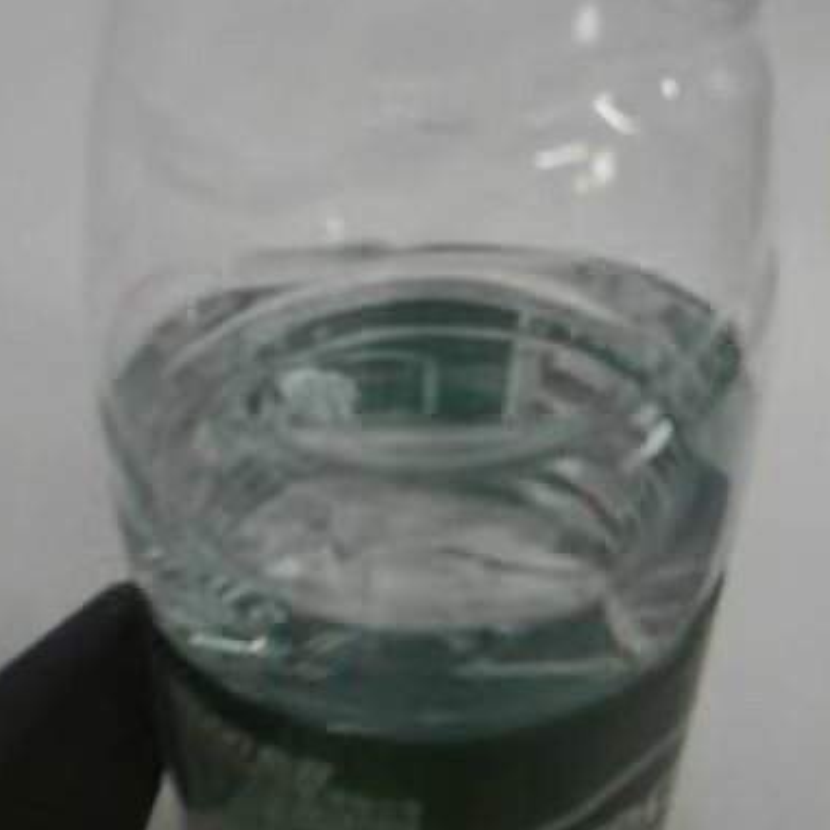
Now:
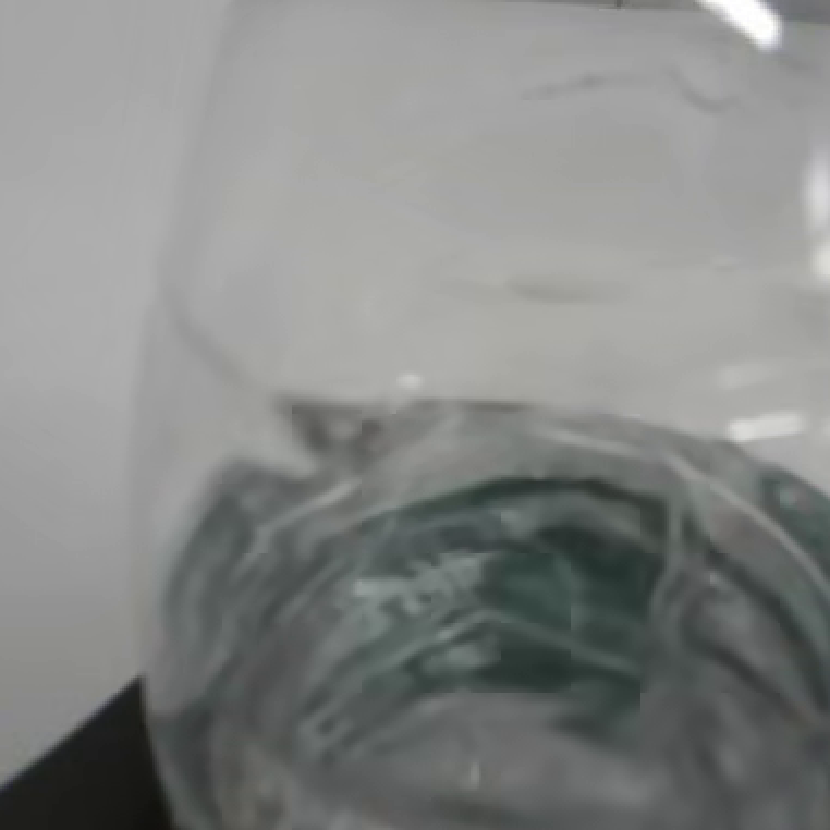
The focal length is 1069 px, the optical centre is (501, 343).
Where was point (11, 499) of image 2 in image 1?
[34, 493]
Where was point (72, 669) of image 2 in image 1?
hidden
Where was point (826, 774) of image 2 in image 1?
on the gripper
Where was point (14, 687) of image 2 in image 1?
out of view
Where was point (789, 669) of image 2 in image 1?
on the gripper
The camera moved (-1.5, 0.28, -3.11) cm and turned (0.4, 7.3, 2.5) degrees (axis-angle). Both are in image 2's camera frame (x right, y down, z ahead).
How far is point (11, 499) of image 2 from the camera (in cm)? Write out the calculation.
In image 1: (34, 493)
Lens distortion: small
With the camera's turn undone = (34, 493) rotated by (-0.4, -7.3, -2.5) degrees = (-131, 536)
Parallax in x = -131 - 11 = -142 px
Pixels from centre = -131 - 501 = -632 px
Depth = (focal length * move right - pixels from centre * move ahead) / parallax = (1069 * (-1.5) - (-632) * (-3.11)) / (-142) = (-1603.5 - 1965.52) / (-142) = -3569.02 / (-142) = 25.1 cm
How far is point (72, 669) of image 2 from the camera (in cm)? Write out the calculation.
In image 1: hidden, so can't triangulate
Depth ≈ 20.7 cm
